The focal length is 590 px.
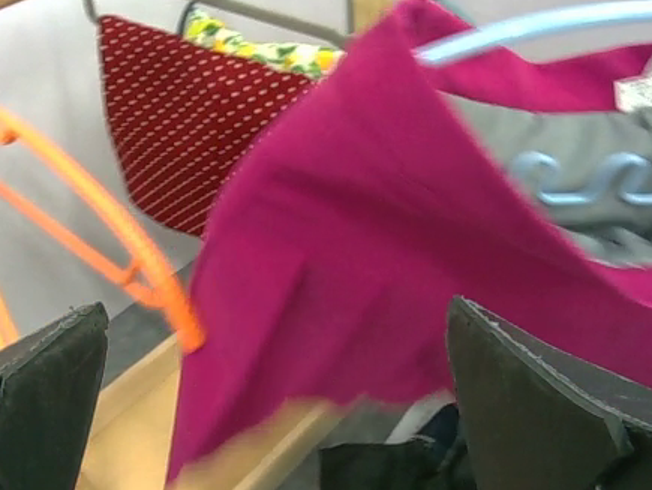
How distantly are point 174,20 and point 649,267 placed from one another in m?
0.672

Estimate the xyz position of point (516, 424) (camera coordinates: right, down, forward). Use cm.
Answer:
(3.3, 3.2, 10.6)

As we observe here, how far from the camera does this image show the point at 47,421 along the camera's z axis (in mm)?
109

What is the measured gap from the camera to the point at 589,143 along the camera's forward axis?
306 millimetres

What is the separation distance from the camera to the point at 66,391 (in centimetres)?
11.8

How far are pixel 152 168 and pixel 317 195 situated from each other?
0.430 meters

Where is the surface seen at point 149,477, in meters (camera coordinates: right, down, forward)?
(-0.212, 0.278, 0.688)

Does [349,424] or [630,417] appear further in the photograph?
[349,424]

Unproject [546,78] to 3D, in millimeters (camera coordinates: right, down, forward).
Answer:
(119, -90, 325)

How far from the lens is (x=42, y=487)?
106 mm

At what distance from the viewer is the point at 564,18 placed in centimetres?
24.8

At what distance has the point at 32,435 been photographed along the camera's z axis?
0.335 feet

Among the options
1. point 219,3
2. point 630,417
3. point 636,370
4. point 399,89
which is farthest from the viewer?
point 219,3

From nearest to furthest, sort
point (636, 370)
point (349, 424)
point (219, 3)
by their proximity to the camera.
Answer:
point (636, 370)
point (219, 3)
point (349, 424)

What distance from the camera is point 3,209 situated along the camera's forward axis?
69.0 centimetres

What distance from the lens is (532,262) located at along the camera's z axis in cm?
25.1

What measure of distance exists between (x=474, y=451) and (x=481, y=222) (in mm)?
130

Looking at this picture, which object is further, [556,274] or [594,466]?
[556,274]

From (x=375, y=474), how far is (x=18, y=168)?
53.6 cm

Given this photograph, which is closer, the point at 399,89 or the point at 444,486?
the point at 399,89

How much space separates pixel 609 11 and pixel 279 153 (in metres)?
0.149

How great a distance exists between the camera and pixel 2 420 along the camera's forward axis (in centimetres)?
9.1

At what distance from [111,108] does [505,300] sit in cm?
50.1
